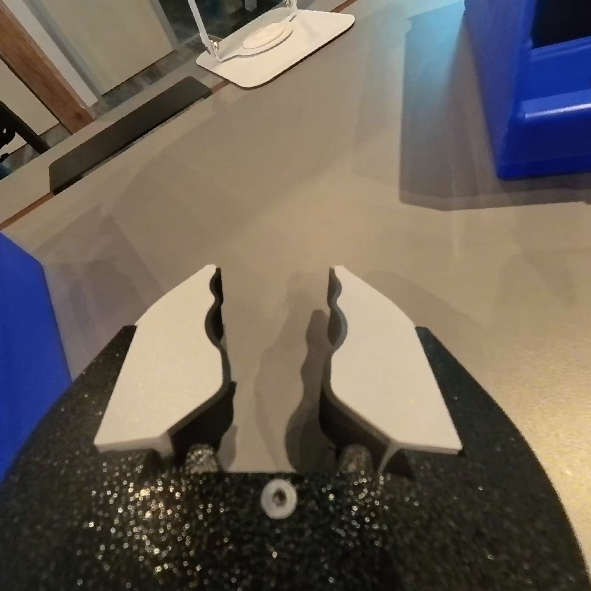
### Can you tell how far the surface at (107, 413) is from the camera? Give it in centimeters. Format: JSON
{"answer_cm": 6.4}

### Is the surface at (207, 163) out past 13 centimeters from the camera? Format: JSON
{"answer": true}

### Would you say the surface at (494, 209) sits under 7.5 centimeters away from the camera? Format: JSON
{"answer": false}

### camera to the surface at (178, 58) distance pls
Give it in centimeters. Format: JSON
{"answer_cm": 280.8}

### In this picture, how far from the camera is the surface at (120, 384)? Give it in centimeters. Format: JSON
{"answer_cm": 7.1}

